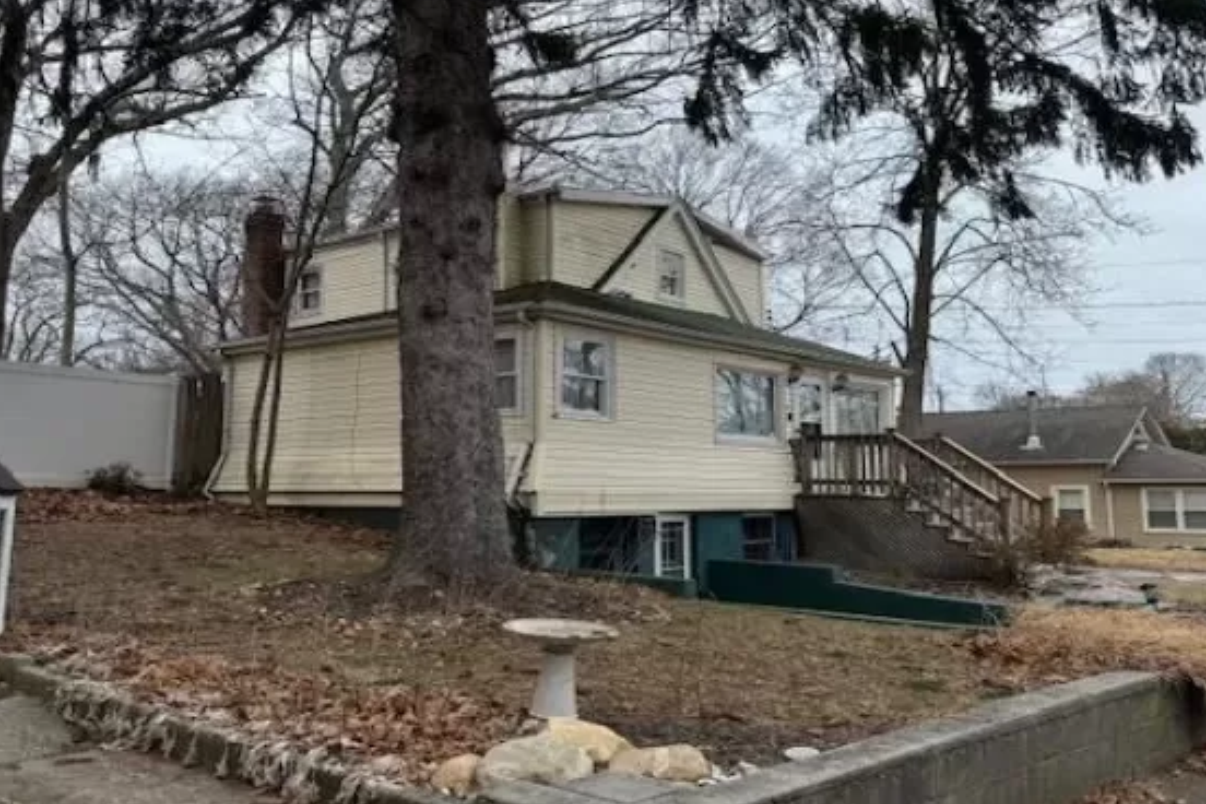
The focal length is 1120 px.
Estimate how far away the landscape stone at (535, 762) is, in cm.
364.5
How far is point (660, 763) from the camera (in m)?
3.77
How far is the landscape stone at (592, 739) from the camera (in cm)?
389.6
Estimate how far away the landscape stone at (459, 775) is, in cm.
380.1
